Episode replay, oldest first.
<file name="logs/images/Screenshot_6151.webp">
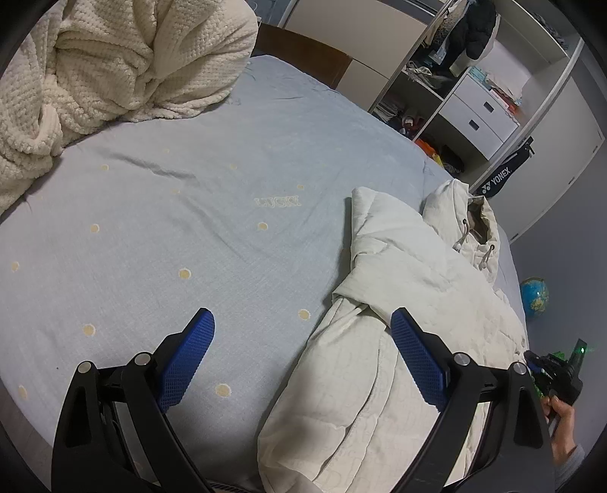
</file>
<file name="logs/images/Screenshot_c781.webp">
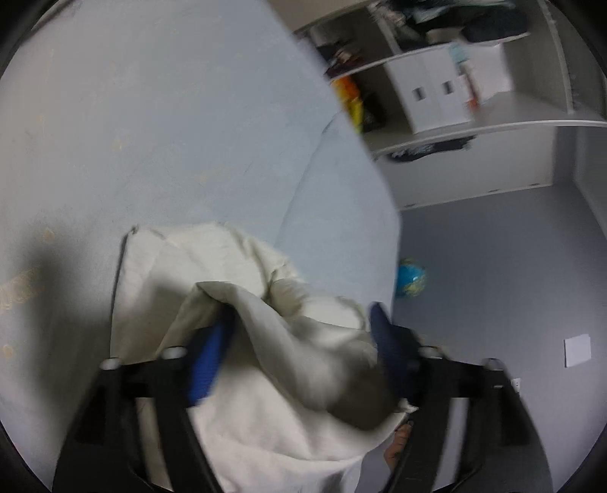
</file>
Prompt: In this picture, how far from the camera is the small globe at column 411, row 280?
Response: The depth is 152.6 centimeters.

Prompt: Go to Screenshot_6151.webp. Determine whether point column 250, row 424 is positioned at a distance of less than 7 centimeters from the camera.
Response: no

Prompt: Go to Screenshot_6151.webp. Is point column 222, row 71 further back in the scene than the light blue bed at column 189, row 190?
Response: yes

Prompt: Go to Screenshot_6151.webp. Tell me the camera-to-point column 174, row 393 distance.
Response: Roughly 6.2 centimeters from the viewpoint.

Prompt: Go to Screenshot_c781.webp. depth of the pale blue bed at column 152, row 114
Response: About 20.1 centimeters.

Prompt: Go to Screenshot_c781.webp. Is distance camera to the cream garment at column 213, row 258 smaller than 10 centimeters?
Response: no

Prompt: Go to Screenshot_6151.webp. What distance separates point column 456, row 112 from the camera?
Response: I'd say 109.3 centimeters.

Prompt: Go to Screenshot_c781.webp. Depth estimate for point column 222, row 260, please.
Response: I'd estimate 25.0 centimeters.

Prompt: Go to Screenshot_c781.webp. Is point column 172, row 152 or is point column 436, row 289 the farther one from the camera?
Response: Point column 436, row 289 is more distant.

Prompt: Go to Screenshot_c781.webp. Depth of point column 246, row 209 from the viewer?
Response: I'd say 31.1 centimeters.

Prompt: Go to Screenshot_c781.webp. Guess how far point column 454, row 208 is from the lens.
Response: 199.5 centimeters, roughly.

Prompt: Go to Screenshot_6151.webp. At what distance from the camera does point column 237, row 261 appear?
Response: Roughly 24.1 centimeters.

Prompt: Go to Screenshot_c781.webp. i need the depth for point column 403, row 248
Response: It's about 211.2 centimeters away.

